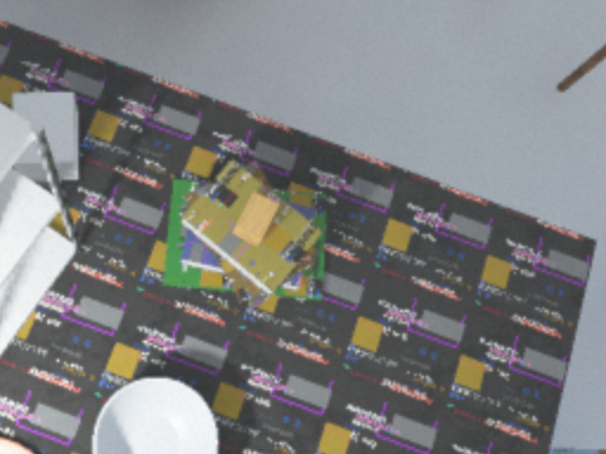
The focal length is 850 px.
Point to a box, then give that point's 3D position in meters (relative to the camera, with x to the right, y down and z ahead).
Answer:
[57, 133], at (-0.363, -0.138, 1.225)

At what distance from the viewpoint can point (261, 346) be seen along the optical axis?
1.302 metres

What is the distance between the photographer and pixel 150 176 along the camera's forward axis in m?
1.332

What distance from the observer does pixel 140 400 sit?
123.2 cm

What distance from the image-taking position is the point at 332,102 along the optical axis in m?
2.365

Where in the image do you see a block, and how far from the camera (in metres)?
(256, 218), 1.196 metres

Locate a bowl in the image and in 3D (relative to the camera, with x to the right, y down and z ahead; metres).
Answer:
(155, 443), at (-0.216, 0.313, 1.237)

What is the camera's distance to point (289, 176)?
1375mm

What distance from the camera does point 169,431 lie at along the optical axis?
1.244m
